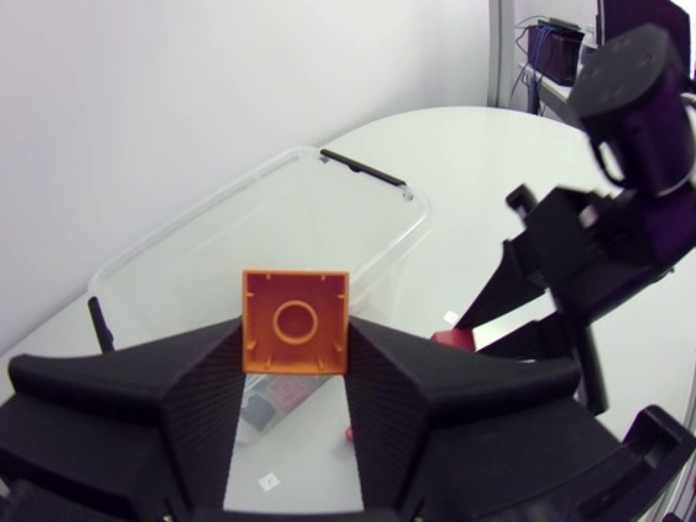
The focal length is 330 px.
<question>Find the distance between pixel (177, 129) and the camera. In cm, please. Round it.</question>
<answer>47cm</answer>
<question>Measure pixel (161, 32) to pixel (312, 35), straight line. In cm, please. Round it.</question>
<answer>31cm</answer>
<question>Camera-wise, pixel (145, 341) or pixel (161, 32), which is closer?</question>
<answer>pixel (145, 341)</answer>
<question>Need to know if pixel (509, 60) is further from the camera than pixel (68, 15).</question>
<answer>yes</answer>
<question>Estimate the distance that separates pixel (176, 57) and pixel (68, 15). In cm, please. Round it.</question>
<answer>20cm</answer>
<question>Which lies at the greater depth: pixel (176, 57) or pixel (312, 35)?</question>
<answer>pixel (312, 35)</answer>
